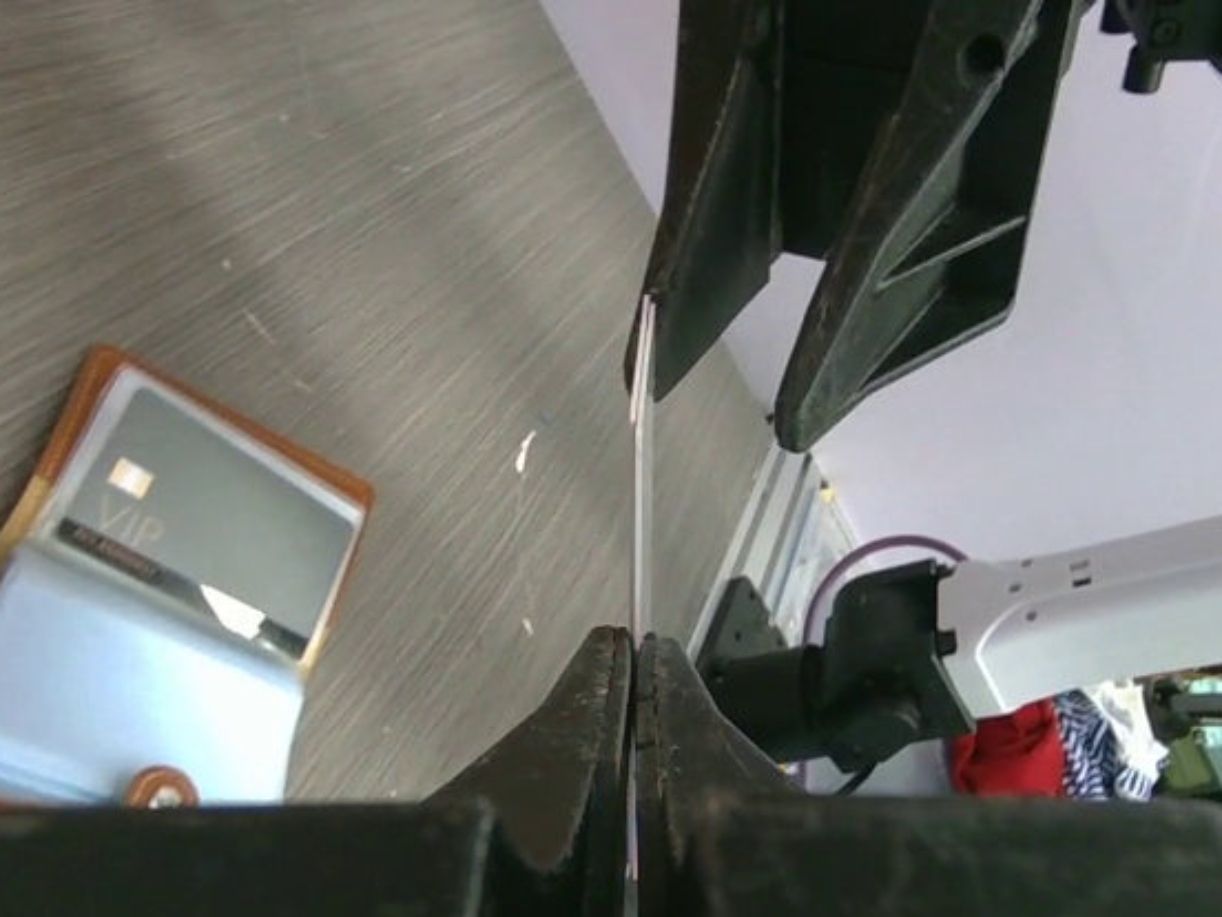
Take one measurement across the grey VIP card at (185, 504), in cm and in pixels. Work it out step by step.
Real size: about 8.4 cm
Endpoints: (96, 458), (336, 582)
Size in pixels = sqrt((336 - 96)^2 + (582 - 458)^2) = 270 px
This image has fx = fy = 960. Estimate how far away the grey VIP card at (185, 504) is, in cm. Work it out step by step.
Distance = focal length * real size / size in pixels = 960 * 8.4 / 270 = 29.9 cm
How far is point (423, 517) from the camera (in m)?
0.404
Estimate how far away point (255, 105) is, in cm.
38.7
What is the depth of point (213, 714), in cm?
28.3
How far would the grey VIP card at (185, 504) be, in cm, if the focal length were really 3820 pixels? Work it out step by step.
Distance = focal length * real size / size in pixels = 3820 * 8.4 / 270 = 118.8 cm
